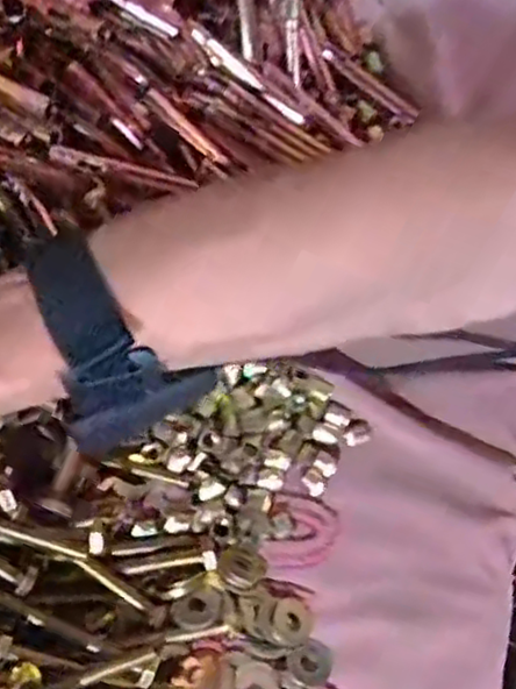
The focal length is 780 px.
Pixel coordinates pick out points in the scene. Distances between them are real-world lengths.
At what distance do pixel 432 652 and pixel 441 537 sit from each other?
0.207 ft

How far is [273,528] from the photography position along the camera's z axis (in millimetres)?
409

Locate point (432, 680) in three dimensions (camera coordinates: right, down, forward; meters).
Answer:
(0.095, 0.180, 0.397)

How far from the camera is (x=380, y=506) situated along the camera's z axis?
0.423m

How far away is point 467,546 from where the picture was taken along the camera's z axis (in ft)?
1.394

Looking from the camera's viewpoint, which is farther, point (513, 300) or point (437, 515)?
point (437, 515)

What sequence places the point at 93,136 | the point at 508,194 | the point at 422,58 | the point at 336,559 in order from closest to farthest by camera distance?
the point at 508,194 → the point at 336,559 → the point at 93,136 → the point at 422,58

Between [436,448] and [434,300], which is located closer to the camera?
[434,300]

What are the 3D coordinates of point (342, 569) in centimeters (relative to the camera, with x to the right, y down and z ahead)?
(4.6, 12.3, 41.1)

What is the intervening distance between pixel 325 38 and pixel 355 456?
0.255m

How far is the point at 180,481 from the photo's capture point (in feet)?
1.378

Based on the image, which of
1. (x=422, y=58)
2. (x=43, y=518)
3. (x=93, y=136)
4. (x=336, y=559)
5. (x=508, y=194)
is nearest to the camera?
(x=508, y=194)

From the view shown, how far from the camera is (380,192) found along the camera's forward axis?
27.2cm

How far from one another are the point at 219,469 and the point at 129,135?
19.0 cm

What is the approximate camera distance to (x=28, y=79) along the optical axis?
1.336ft

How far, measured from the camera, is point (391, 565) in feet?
1.364

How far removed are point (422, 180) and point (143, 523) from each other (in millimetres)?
232

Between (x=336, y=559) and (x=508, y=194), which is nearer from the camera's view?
(x=508, y=194)

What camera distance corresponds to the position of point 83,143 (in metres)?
0.457

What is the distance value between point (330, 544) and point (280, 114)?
245 millimetres

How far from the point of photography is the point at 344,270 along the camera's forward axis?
0.919 feet

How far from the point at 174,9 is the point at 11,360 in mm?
248

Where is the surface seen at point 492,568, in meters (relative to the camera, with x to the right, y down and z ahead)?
(0.131, 0.125, 0.423)
